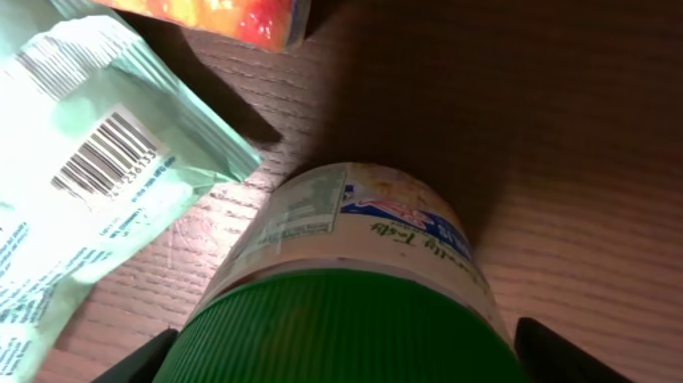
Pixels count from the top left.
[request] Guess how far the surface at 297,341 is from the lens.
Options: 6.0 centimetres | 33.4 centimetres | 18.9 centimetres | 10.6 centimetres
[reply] 6.0 centimetres
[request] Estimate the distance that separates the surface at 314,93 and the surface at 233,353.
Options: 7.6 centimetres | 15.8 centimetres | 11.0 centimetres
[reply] 7.6 centimetres
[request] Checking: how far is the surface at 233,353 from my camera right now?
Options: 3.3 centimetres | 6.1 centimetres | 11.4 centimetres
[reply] 6.1 centimetres
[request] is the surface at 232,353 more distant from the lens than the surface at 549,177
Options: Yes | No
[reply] No
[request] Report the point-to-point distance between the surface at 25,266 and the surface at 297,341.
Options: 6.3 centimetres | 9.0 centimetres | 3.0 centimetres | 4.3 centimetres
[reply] 9.0 centimetres
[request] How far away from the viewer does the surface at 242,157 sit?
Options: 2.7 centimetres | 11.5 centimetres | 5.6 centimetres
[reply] 11.5 centimetres
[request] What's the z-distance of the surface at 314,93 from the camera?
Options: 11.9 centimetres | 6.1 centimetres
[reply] 11.9 centimetres
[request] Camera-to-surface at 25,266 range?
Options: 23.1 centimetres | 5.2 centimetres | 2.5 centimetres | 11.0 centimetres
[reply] 11.0 centimetres
